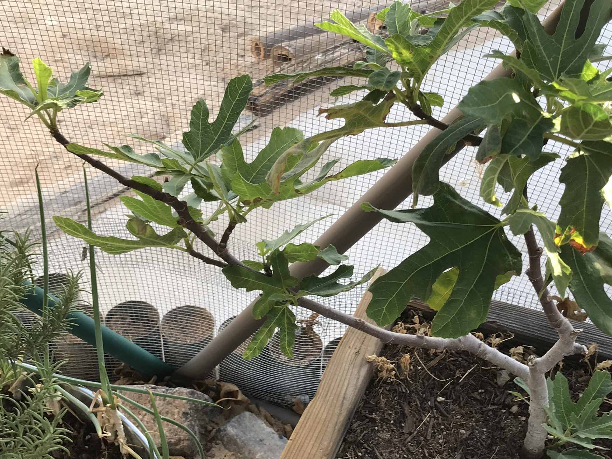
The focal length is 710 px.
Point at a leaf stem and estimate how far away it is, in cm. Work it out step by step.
Location: (95, 307)
Edge pixels: (82, 168), (105, 403)
Apparent size = √((105 - 82)² + (403 - 168)²) = 236 px
True size ≈ 31.2 cm
Distance from the camera = focal length × true size / apparent size = 710 × 31.2 / 236 = 93.9 cm
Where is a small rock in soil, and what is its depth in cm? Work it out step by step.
Location: (179, 414)
Edge pixels: (125, 391), (206, 436)
Apparent size = √((206 - 125)² + (436 - 391)²) = 93 px
True size ≈ 18.4 cm
Distance from the camera = focal length × true size / apparent size = 710 × 18.4 / 93 = 140.5 cm
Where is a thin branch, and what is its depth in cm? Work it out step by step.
Location: (421, 339)
Edge pixels: (297, 301), (528, 368)
Apparent size = √((528 - 297)² + (368 - 301)²) = 241 px
True size ≈ 34.1 cm
Distance from the camera = focal length × true size / apparent size = 710 × 34.1 / 241 = 100.5 cm
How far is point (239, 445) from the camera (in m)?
1.477
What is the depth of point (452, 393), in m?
1.161
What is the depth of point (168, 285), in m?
1.551
